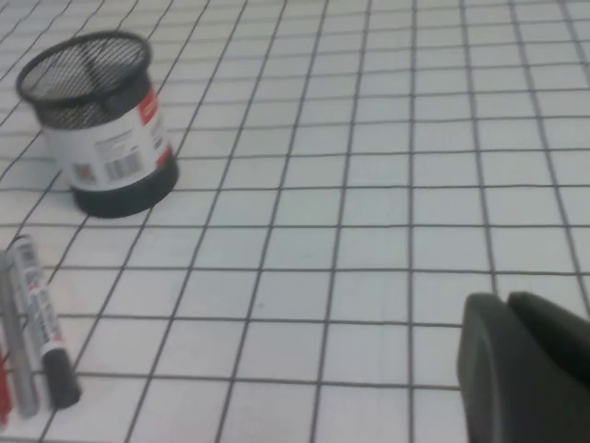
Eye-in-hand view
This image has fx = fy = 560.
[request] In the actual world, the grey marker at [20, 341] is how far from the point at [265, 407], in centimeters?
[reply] Approx. 16.0 cm
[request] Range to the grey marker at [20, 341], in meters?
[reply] Approx. 0.340 m
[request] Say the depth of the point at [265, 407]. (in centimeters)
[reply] Approx. 29.1 cm
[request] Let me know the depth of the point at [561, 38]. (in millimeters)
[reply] Approx. 509 mm
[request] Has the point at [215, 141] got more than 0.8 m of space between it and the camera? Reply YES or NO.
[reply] NO
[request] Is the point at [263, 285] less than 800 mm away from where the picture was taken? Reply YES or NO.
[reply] YES
